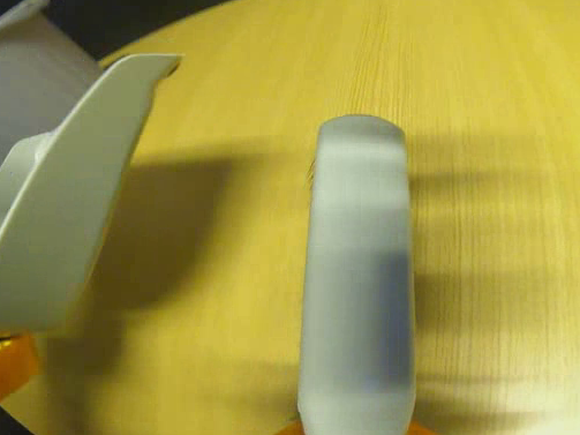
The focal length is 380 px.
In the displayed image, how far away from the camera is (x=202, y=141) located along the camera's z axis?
30.8 centimetres

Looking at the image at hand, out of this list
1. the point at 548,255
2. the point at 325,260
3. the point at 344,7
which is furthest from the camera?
the point at 344,7

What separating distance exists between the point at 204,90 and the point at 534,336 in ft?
1.184

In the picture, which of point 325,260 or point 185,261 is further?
point 185,261

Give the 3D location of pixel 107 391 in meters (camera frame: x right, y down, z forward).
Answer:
(-0.151, 0.145, 0.236)

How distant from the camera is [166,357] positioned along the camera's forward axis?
0.226 m

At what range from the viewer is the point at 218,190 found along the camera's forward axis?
27.1cm

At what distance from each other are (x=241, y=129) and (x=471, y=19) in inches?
9.94

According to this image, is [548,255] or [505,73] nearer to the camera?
[548,255]

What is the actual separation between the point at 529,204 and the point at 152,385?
0.918 feet

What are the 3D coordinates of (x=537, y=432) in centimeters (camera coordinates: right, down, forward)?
(12.1, 11.6, 12.1)

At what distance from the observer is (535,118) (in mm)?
207

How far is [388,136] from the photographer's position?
0.431 feet

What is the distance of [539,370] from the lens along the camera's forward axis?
137 mm

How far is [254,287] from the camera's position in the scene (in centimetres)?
22.1

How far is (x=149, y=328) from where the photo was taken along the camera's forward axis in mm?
242

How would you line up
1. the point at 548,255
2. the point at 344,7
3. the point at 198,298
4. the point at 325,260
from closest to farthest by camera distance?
the point at 325,260 < the point at 548,255 < the point at 198,298 < the point at 344,7

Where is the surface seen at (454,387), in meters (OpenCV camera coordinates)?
(0.082, 0.095, 0.152)

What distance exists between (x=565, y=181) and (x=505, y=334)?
114 mm

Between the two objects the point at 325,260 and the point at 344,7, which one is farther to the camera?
the point at 344,7

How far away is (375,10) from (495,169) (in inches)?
9.94

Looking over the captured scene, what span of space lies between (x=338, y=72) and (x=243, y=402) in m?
0.289

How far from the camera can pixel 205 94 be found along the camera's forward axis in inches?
13.53
